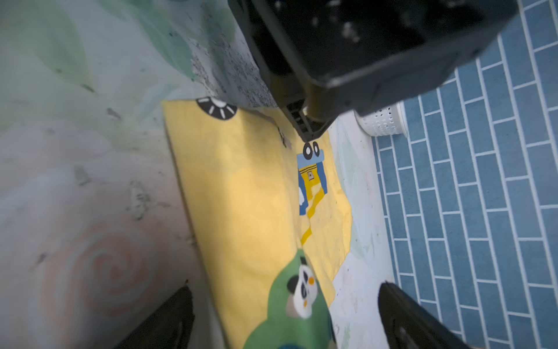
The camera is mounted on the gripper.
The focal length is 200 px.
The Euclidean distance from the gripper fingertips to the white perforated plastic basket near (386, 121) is 45 cm.
